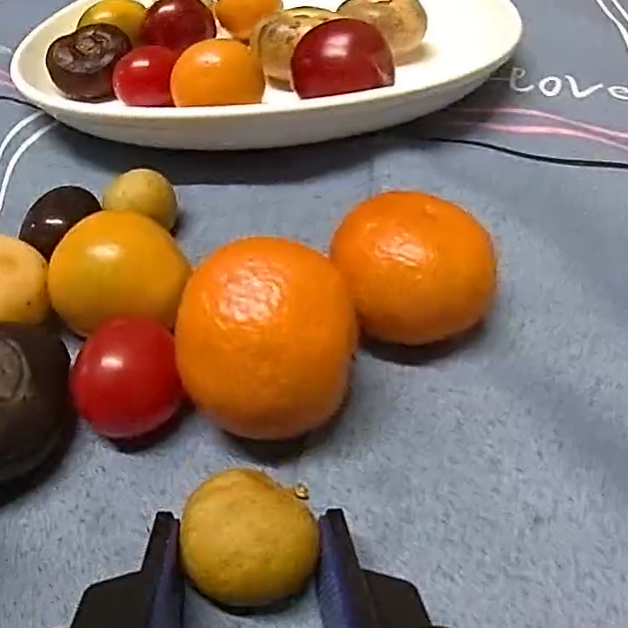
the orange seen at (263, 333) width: 3.8 centimetres
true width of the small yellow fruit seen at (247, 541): 2.6 centimetres
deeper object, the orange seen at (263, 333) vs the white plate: The white plate
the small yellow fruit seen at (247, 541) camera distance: 10.7 centimetres
